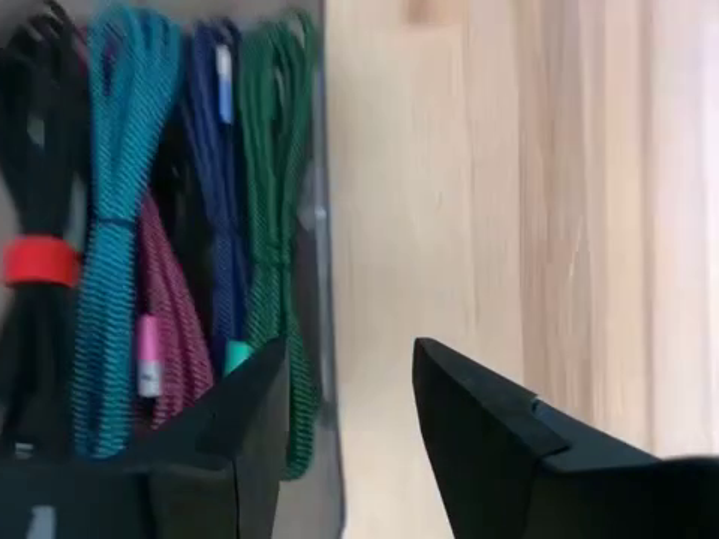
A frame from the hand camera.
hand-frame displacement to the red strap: left: 9.7 cm, up: 0.5 cm, forward: 5.1 cm
